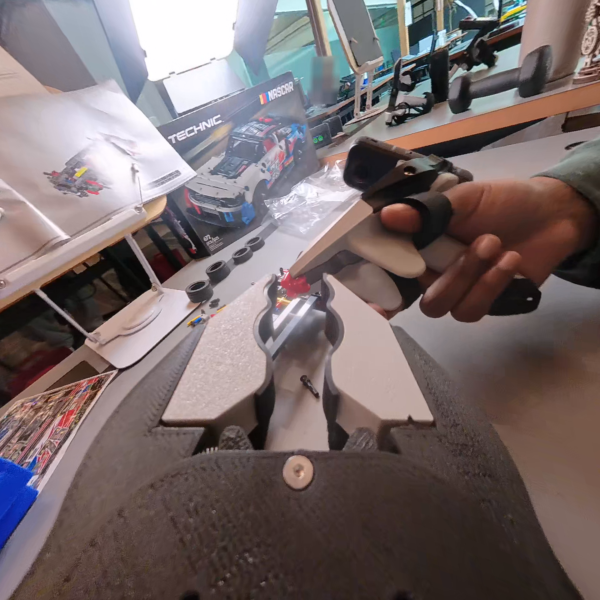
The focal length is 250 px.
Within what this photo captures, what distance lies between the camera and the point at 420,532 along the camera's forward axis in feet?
0.140

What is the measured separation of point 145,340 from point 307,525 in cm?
43.7

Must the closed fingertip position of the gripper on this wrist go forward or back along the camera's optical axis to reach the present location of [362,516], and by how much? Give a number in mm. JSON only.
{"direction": "back", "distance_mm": 108}

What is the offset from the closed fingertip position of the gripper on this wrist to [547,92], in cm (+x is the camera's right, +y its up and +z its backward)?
(43.1, 34.7, -28.7)

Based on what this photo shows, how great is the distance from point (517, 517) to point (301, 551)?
0.041 m

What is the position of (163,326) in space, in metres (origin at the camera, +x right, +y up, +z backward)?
(-0.227, -0.044, -0.419)

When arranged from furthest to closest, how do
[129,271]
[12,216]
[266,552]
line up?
1. [129,271]
2. [12,216]
3. [266,552]

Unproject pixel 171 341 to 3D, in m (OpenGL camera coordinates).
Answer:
(-0.194, -0.062, -0.381)

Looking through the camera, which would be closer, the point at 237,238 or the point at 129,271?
the point at 237,238

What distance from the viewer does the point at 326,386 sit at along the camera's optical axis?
82mm

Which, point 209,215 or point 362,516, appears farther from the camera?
point 209,215

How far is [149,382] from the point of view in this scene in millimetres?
73

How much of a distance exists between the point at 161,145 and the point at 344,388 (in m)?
0.565

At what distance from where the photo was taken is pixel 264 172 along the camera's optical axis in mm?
612

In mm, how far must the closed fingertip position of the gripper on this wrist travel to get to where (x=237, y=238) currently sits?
522

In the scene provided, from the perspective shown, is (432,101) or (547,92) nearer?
(547,92)

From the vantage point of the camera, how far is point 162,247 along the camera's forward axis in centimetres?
195.0

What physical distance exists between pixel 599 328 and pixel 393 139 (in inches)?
21.83

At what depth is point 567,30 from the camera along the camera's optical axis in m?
0.435

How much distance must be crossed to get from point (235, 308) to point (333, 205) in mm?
476

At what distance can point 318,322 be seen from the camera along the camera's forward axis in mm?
301

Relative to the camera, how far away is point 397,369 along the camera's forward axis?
78mm

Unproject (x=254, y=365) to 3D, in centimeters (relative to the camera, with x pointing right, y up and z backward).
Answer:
(-1.4, -2.0, -7.8)

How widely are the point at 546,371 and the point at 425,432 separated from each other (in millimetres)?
187

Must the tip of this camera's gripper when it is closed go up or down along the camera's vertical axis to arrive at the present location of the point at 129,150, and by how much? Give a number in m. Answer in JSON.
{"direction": "up", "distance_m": 0.237}

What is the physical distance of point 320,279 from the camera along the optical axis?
17.2 cm

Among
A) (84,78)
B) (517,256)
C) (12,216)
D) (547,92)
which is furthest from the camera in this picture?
(84,78)
